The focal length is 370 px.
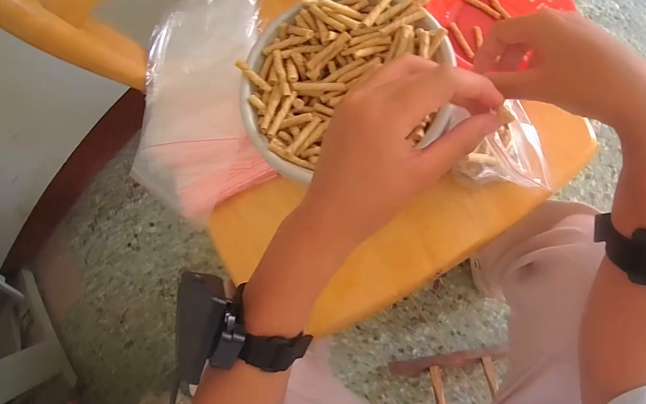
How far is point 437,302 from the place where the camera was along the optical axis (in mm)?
743

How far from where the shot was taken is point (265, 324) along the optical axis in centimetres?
22.7

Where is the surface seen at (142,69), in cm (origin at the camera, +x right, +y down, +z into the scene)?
(-22.7, -15.3, 38.7)

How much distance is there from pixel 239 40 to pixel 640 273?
41.5 cm

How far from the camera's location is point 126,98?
31.11 inches

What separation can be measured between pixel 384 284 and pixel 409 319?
1.512ft

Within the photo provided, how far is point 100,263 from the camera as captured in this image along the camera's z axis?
930 mm

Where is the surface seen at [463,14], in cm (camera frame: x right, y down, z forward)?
(13.9, -20.8, 34.5)

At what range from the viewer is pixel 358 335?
0.784 metres

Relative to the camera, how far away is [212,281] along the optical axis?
0.714ft

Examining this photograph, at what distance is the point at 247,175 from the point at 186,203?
3.05 inches

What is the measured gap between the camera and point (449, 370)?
2.424ft

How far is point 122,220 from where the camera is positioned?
0.896m

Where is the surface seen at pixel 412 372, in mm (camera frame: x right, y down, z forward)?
(182, 379, 743)

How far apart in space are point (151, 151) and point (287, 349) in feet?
0.897

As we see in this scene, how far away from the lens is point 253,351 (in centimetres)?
22.3
